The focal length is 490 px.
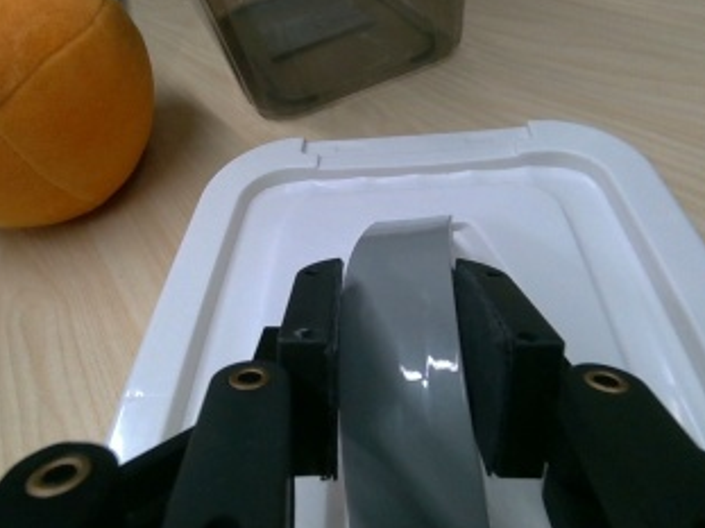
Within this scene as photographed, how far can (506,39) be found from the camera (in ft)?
0.911

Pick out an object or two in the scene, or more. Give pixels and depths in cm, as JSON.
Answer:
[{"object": "flat grey strip", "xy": [402, 365], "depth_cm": 8.0}]

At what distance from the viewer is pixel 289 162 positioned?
215 mm

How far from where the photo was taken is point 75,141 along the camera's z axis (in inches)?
7.70

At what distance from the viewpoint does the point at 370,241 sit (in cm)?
10.2

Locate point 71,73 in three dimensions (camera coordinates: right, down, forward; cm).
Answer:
(-10.7, -7.3, 18.6)

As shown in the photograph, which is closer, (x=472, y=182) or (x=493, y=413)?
(x=493, y=413)

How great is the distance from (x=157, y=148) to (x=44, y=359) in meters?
0.134

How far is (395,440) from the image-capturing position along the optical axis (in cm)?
7.5

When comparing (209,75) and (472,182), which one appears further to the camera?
(209,75)

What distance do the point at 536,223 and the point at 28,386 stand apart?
0.195 meters

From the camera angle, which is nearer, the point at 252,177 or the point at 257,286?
the point at 257,286

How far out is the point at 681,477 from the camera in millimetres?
52

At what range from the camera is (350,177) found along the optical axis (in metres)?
0.209

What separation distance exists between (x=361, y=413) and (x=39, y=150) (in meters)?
0.176

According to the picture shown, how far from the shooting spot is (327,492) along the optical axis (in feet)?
0.346

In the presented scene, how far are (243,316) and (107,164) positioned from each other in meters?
0.102

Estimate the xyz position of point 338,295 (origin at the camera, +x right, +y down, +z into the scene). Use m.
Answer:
(-0.002, 0.006, 0.088)
